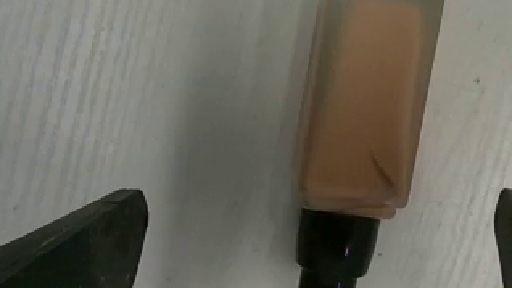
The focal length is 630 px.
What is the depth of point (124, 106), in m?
0.192
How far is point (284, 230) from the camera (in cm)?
20.3
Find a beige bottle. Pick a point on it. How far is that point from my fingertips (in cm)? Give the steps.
Where the fingertips would meet: at (318, 206), depth ≈ 14.9 cm
Beige bottle: at (379, 21), depth ≈ 17.0 cm
Forward = object depth - fingertip depth = 17.0 - 14.9 = 2.1 cm
Right of the fingertips ≈ 1.5 cm
Down from the fingertips ≈ -4.7 cm
Total distance = sqrt(forward^2 + right^2 + down^2) = sqrt(2.1^2 + 1.5^2 + (-4.7)^2) = 5.4 cm
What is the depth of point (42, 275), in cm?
10.1
